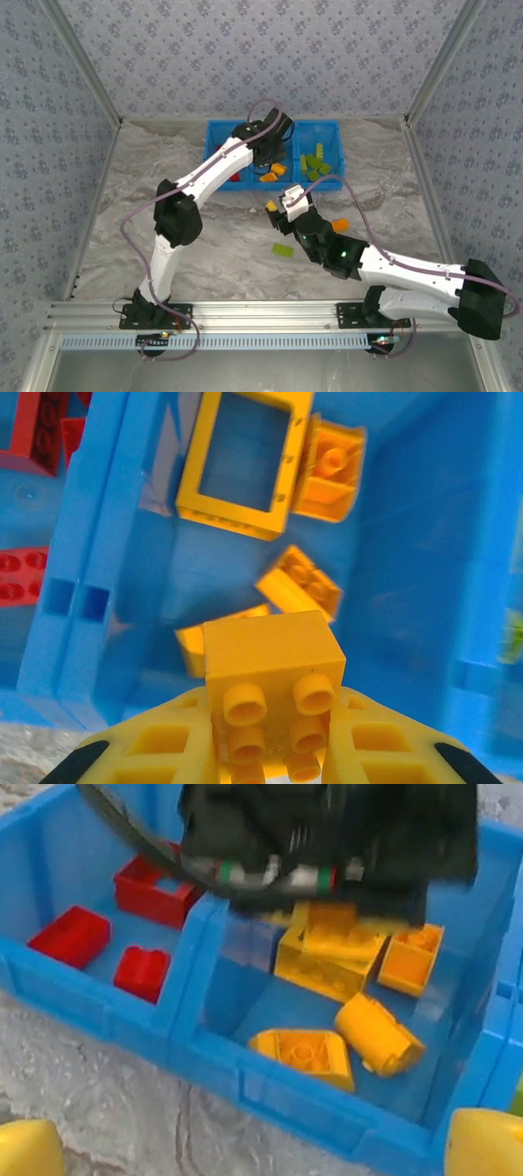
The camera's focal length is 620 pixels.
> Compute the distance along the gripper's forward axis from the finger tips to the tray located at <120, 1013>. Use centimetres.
~20.8 cm
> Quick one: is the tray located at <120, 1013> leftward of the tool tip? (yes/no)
yes
